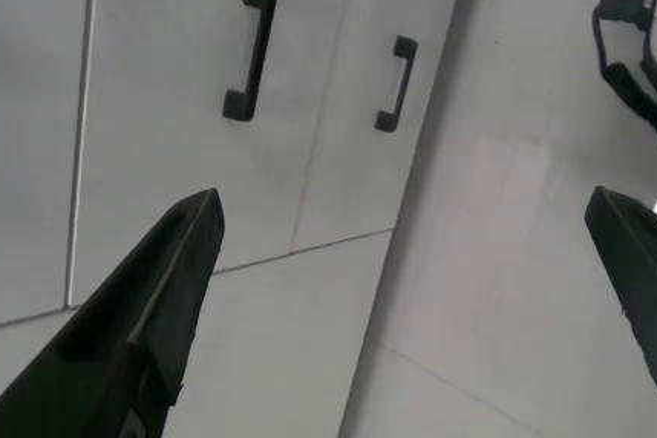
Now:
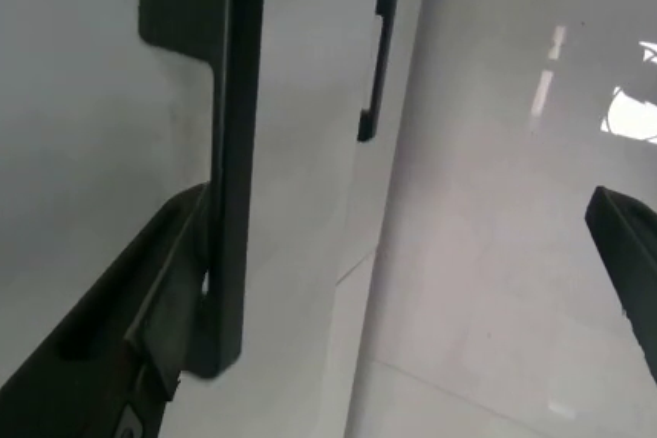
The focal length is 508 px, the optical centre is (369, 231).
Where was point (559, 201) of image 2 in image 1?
[533, 220]
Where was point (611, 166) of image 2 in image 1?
[570, 195]
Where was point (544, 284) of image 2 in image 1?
[519, 285]
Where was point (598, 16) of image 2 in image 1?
[563, 93]
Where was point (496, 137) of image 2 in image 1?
[492, 171]
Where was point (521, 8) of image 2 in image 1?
[514, 85]
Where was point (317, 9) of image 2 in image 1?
[375, 47]
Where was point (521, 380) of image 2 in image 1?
[498, 368]
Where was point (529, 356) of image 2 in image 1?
[505, 346]
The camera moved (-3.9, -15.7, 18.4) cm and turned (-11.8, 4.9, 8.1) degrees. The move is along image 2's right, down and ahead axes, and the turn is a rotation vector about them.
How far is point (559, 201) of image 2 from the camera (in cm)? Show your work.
In image 1: (533, 220)
Lens distortion: small
Corrected for the turn = (533, 220) rotated by (11.8, -4.9, -8.1) degrees = (480, 95)
Disparity in y = 95 − 201 = -106 px
Pixels from centre = 95 − 231 = -136 px
Depth = (focal length × move down − pixels from centre × move ahead) ÷ disparity = (508 × (-15.7) − (-136) × 18.4) ÷ (-106) = (-7975.6 − (-2502.4)) ÷ (-106) = -5473.2 ÷ (-106) = 51.6 cm
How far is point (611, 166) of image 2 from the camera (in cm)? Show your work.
In image 1: (570, 195)
Lens distortion: small
Corrected for the turn = (570, 195) rotated by (11.8, -4.9, -8.1) degrees = (514, 64)
Disparity in y = 64 − 166 = -102 px
Pixels from centre = 64 − 231 = -167 px
Depth = (focal length × move down − pixels from centre × move ahead) ÷ disparity = (508 × (-15.7) − (-167) × 18.4) ÷ (-102) = (-7975.6 − (-3072.8)) ÷ (-102) = -4902.8 ÷ (-102) = 48.1 cm
